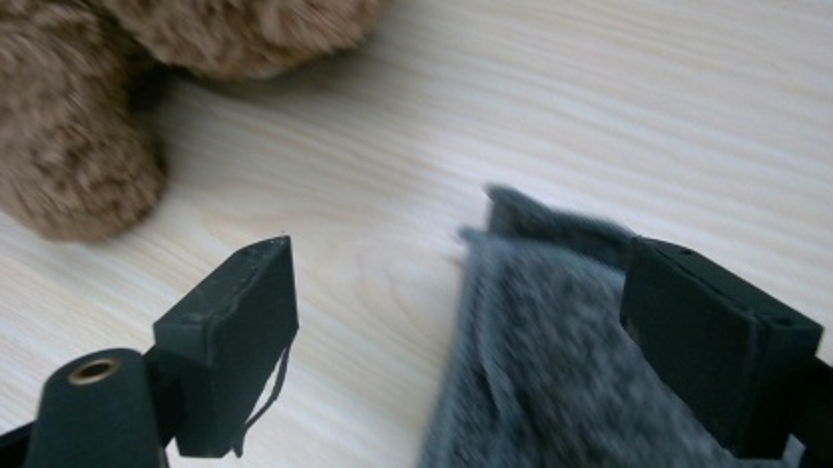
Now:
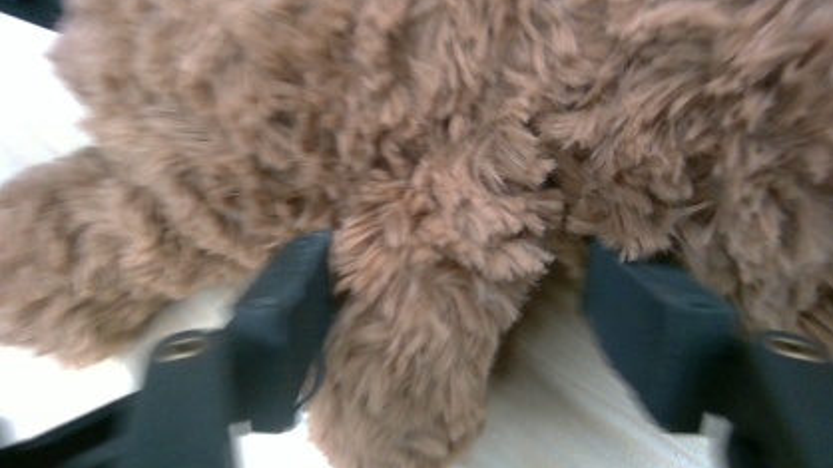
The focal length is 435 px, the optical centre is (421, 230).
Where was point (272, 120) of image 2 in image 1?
out of view
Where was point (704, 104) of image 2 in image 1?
out of view
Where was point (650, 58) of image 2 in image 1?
out of view
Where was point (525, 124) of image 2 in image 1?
out of view
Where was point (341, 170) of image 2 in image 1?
out of view
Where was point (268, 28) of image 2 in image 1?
out of view
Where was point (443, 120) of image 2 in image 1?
out of view
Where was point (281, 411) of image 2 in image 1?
on the gripper
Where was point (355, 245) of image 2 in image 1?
out of view
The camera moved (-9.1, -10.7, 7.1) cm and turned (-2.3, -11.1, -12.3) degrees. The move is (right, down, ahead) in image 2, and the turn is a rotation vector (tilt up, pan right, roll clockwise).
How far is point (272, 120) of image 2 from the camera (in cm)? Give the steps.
Same point in image 1: out of view, so can't triangulate
Depth ~ 9.7 cm
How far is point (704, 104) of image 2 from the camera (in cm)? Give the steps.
Same point in image 1: out of view, so can't triangulate
Depth ~ 7.5 cm
